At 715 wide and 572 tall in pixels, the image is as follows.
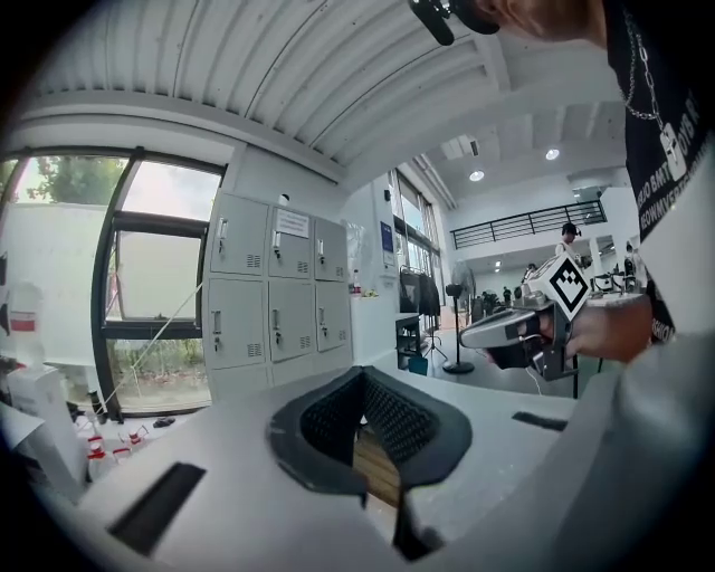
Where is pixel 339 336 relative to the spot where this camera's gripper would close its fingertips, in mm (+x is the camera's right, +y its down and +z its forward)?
(-151, 307, 1031)

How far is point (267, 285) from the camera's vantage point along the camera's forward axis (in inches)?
33.07

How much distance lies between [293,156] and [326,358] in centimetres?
190.3

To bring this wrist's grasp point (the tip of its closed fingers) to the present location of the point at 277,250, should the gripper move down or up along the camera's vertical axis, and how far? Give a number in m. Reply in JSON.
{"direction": "up", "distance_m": 0.248}

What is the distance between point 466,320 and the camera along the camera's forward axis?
3812 mm

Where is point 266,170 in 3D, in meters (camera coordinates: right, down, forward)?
(-0.874, -1.078, 1.296)

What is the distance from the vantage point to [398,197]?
372.3 centimetres

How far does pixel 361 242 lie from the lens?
1.572 meters

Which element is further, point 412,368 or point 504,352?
point 412,368

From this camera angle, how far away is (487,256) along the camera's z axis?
16.734 ft

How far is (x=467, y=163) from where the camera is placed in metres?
4.298

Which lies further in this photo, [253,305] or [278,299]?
[278,299]

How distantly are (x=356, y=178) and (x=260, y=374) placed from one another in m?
2.102

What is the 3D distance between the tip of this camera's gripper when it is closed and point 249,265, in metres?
0.895

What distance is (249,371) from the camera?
0.706 m

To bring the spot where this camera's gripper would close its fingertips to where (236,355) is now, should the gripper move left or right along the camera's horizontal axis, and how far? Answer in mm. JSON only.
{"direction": "left", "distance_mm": 600}

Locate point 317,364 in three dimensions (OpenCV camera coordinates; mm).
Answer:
(-263, 503, 991)

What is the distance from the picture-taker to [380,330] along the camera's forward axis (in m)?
1.401

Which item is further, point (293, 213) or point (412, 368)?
point (412, 368)

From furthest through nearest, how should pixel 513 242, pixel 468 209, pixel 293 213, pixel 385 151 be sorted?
pixel 468 209, pixel 513 242, pixel 385 151, pixel 293 213

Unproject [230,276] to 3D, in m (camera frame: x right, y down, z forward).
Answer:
(-0.626, -0.041, 0.708)

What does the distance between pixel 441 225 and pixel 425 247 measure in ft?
5.890

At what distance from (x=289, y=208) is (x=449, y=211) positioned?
7.043m

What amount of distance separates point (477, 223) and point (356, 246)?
621.8 centimetres

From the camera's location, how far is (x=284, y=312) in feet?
2.917

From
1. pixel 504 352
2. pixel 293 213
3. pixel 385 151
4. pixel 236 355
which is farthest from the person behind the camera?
pixel 385 151

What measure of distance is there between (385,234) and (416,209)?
2.779 m
